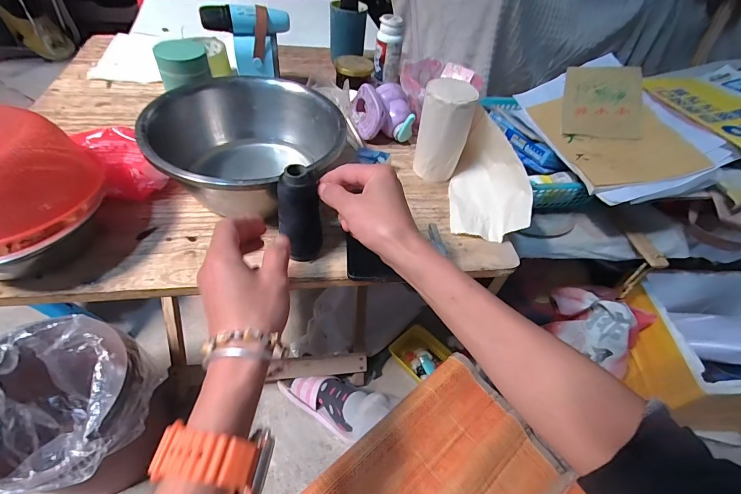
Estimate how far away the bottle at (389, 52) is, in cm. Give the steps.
Edges: (393, 14), (385, 82)
True span: about 12.8 cm
Span in pixels = sqrt((393 - 385)^2 + (82 - 14)^2) = 68 px
Focal length: about 360 px
Distance from the camera = focal length * true span / span in pixels = 360 * 12.8 / 68 = 67.8 cm
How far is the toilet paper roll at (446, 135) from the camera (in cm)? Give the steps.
Edges: (456, 79), (430, 182)
True span: about 14.6 cm
Span in pixels = sqrt((456 - 430)^2 + (182 - 79)^2) = 106 px
Distance from the camera = focal length * true span / span in pixels = 360 * 14.6 / 106 = 49.6 cm
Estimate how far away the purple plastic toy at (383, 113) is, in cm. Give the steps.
Edges: (351, 115), (415, 115)
True span: about 10.1 cm
Span in pixels = 415 - 351 = 64 px
Distance from the camera = focal length * true span / span in pixels = 360 * 10.1 / 64 = 56.8 cm
